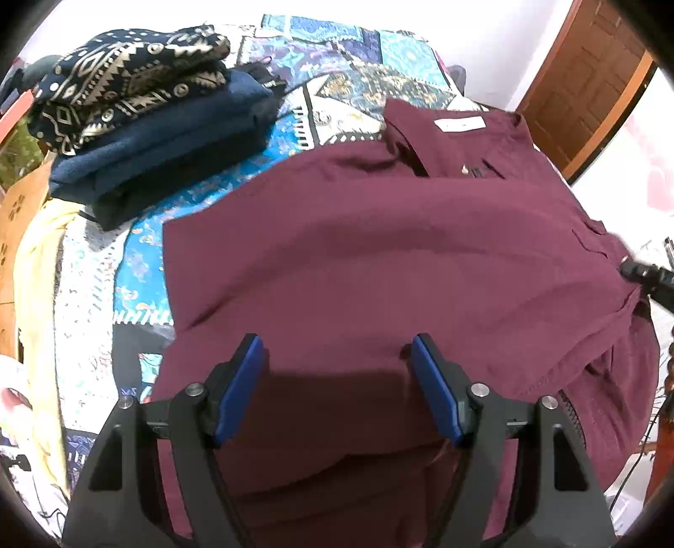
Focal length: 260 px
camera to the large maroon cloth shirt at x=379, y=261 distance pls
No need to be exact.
about 16 cm
